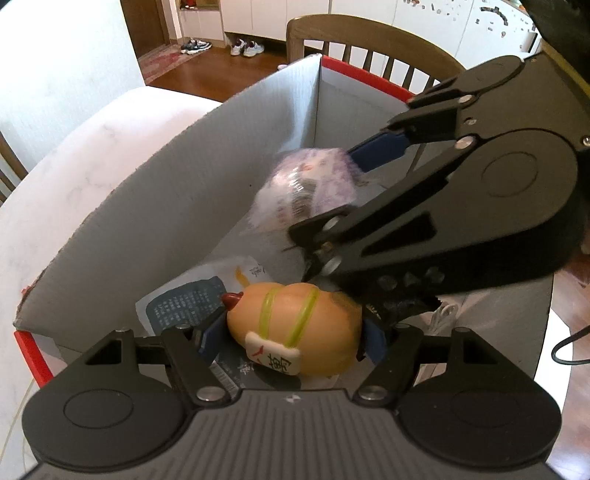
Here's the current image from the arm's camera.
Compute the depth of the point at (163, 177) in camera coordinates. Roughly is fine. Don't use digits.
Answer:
Six inches.
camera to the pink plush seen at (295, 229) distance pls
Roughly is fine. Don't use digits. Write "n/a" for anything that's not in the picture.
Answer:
n/a
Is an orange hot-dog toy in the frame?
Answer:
Yes.
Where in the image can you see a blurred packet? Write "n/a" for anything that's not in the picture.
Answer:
(306, 189)
